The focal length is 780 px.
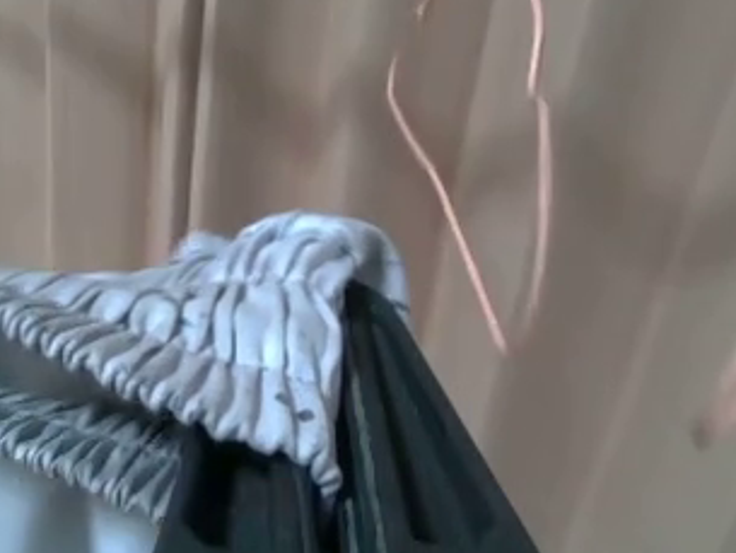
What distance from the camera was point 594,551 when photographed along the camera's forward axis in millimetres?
824

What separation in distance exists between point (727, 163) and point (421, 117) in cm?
24.5

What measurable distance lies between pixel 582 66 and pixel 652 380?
281mm

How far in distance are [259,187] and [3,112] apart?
0.35 metres

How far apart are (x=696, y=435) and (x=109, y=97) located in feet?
2.18

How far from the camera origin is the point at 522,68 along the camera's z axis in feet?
2.24

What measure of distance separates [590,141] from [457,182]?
116 millimetres

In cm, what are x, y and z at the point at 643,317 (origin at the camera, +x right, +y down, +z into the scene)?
(23.5, 3.8, 71.9)

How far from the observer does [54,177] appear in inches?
35.40

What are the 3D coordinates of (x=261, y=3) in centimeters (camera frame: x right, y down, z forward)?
(-9.9, -24.9, 73.3)

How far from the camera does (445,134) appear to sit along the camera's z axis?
0.72m

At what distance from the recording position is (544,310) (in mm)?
754

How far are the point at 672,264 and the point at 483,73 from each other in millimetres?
223

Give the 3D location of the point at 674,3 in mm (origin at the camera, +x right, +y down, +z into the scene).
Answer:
(221, -199, 630)

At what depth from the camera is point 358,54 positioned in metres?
0.72

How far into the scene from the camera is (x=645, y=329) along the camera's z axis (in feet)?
2.37

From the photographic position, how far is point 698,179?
2.180 feet

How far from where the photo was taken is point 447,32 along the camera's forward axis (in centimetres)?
69.0
